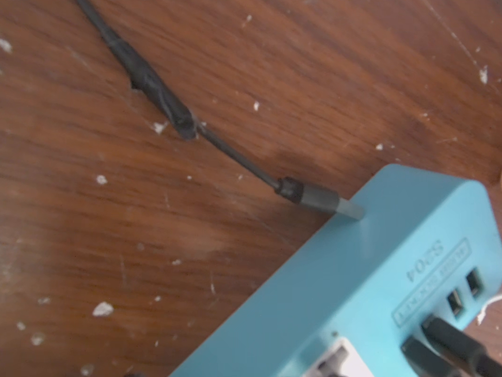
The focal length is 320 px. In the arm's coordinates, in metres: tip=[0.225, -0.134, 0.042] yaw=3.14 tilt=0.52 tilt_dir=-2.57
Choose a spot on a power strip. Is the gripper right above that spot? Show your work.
Power strip: pixel (409, 263)
Spot straight below the gripper: (232, 369)
Gap right in the picture ~ 0.052 m
Gap up in the picture ~ 0.028 m
Picture right, in the arm's axes = (cos(yaw), sin(yaw)) = (cos(3.14), sin(3.14)) = (-1.000, 0.002)
Picture up, in the arm's axes = (-sin(yaw), cos(yaw)) = (-0.002, -1.000)
Move = gap right * picture right + gap up * picture up = 0.052 * (-1.000, 0.002) + 0.028 * (-0.002, -1.000) = (-0.052, -0.028) m
Target = tip + move = (0.225, -0.134) + (-0.052, -0.028) = (0.173, -0.162) m
Distance to move = sqrt((-0.052)**2 + (-0.028)**2) = 0.059 m
Lined up (within 0.02 m)? 0.059 >= 0.02, so no
